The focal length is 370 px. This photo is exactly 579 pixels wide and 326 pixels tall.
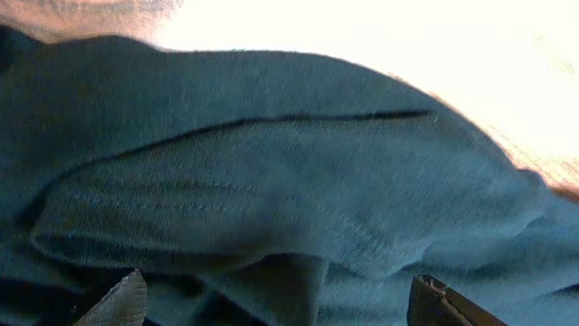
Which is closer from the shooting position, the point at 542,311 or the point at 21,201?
the point at 21,201

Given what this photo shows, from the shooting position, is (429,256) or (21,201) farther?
(429,256)

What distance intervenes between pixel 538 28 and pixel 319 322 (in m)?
0.184

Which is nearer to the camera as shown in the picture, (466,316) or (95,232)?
(466,316)

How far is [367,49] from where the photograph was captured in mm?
156

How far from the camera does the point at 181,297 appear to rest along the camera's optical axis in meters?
0.123

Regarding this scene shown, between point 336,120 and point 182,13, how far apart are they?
0.214 ft

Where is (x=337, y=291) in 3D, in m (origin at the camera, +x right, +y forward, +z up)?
(0.019, 0.146, -0.050)

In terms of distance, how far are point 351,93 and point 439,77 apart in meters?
0.059

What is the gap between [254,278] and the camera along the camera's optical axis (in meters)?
0.124

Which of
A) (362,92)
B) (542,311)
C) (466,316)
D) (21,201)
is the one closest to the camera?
(466,316)

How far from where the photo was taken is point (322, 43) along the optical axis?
0.484ft

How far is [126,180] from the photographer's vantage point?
0.349ft

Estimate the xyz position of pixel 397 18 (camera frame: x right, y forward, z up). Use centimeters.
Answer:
(4.7, 16.0, 6.2)

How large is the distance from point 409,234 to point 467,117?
0.260 ft

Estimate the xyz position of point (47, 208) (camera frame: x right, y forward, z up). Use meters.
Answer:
(-0.069, 0.102, -0.013)

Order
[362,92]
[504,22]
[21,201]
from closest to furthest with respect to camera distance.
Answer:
[21,201]
[362,92]
[504,22]

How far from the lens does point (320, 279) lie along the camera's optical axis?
138 millimetres

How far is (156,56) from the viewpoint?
0.112 meters

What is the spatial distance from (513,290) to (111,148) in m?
0.183

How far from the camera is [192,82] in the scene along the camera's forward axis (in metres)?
0.116

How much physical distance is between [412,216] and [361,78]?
55 millimetres

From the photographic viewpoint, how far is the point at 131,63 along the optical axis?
109 mm
